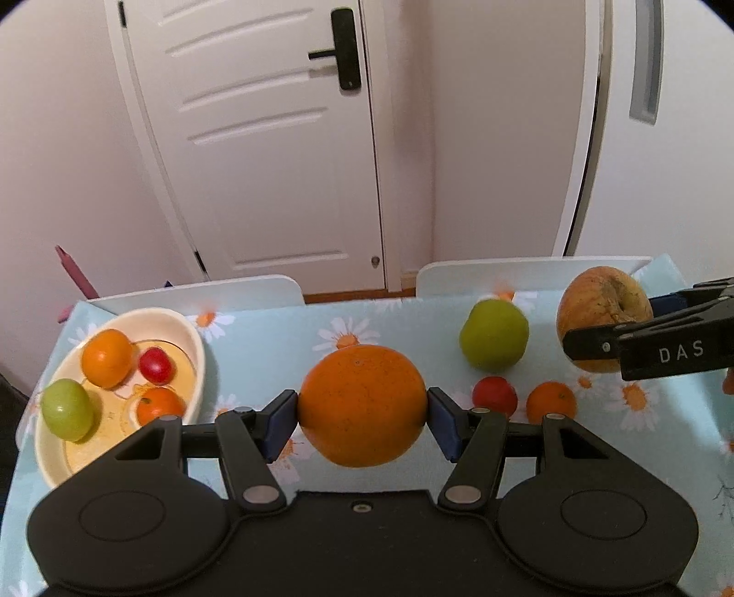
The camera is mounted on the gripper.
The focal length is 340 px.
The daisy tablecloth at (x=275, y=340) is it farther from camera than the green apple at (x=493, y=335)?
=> Yes
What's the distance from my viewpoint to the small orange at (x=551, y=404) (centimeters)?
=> 19.4 cm
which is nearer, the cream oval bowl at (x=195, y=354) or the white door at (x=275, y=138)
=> The cream oval bowl
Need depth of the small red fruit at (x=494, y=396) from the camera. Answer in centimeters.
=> 21.0 cm
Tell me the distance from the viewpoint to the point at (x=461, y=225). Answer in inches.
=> 32.1 in
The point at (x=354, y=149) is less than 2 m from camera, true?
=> Yes
